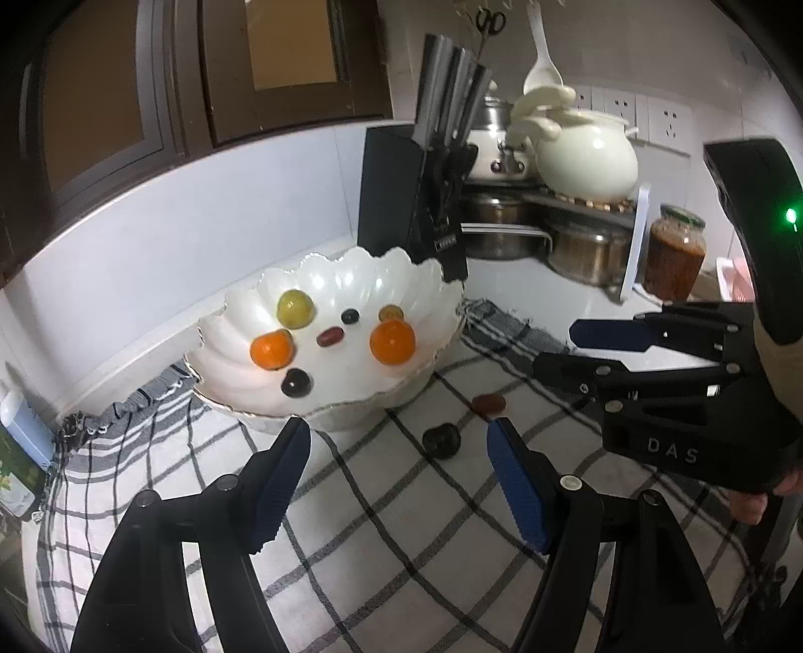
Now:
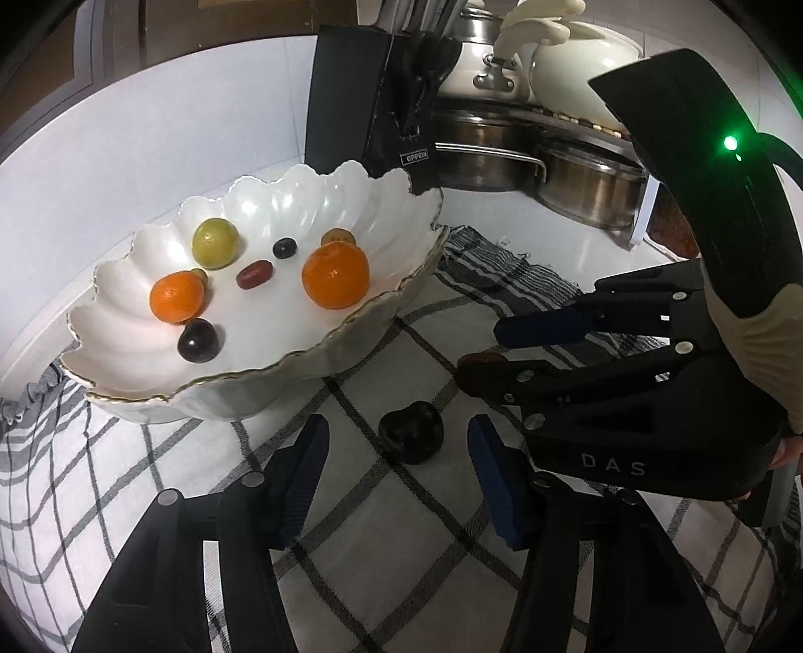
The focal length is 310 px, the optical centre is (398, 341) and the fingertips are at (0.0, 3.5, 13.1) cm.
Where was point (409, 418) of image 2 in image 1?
[440, 433]
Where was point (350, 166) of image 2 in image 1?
[396, 252]
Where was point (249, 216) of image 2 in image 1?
[318, 289]
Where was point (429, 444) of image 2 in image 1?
[451, 449]
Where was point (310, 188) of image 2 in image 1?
[366, 269]
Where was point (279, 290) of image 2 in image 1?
[350, 349]
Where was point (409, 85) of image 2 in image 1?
[440, 187]
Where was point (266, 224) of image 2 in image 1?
[332, 295]
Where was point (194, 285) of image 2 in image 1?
[286, 343]
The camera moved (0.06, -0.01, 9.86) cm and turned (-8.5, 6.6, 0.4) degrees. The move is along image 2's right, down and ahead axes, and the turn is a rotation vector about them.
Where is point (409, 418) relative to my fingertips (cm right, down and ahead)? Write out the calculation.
Match in image 1: (440, 433)
Lens distortion: too large to triangulate
Depth ≈ 13.0 cm
Right of the camera = (x - centre x) × depth / focal length = (409 - 398) × 13.0 / 310 = 0.5 cm
Down from the camera = (y - centre y) × depth / focal length = (418 - 341) × 13.0 / 310 = 3.2 cm
Offset = (right, down, depth) - fingertips = (0.5, 3.2, 13.0) - (0.0, 3.5, 13.1) = (0.5, -0.3, -0.1) cm
Would the fingertips close on that exact spot? yes
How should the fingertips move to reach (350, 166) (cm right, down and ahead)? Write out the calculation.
Match in image 1: (396, 252)
Lens distortion: too large to triangulate
Depth ≈ 25.6 cm
Right of the camera ≈ -4.5 cm
Down from the camera ≈ -16.6 cm
Offset = (right, down, depth) - fingertips = (-4.5, -16.6, 25.6) - (0.0, 3.5, 13.1) = (-4.5, -20.1, 12.5) cm
Would the fingertips close on that exact spot? no
